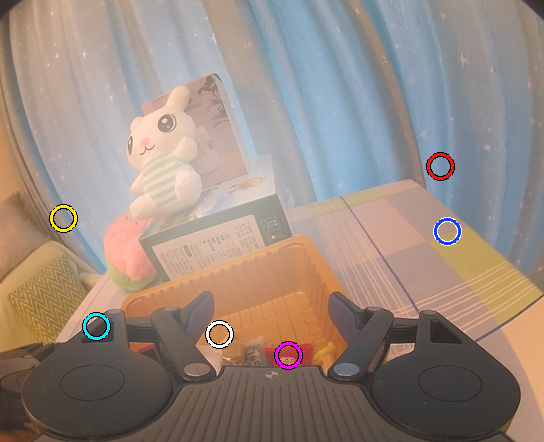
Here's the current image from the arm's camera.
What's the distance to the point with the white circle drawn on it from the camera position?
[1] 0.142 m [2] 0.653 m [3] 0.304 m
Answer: 3
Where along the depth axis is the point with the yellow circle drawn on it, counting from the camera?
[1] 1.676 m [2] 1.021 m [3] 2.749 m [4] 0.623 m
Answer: 2
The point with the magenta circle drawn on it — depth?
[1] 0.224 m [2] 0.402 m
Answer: 1
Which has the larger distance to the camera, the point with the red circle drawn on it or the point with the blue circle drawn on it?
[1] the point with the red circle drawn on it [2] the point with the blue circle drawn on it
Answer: 1
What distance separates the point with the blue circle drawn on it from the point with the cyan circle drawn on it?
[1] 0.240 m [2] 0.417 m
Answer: 2
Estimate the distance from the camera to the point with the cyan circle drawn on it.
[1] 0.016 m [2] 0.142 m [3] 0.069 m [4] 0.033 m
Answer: 3
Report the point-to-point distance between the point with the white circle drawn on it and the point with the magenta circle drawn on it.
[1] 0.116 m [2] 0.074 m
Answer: 1
